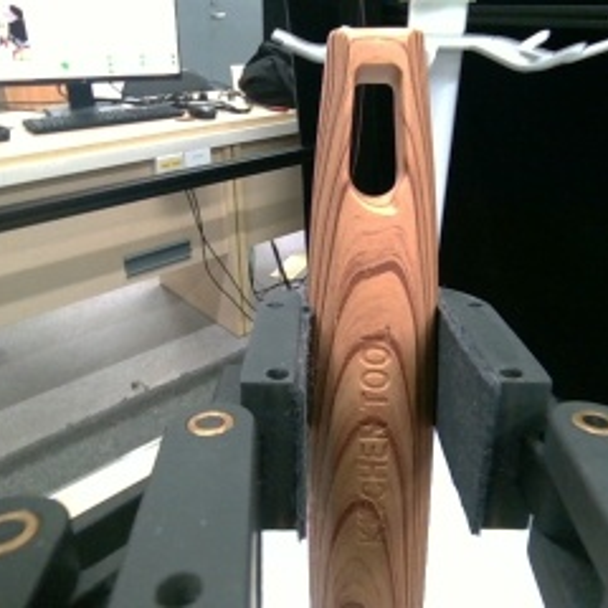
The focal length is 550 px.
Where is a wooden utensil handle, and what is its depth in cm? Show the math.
Location: (373, 247)
Opposite edges: (315, 317), (431, 317)
Span in pixels = 431 - 315 = 116 px
Physical span: about 2.0 cm
Depth = focal length * physical span / span in pixels = 550 * 2.0 / 116 = 9.5 cm
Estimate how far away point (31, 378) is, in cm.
173.2
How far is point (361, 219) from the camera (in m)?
0.094
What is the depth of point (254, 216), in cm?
181.1
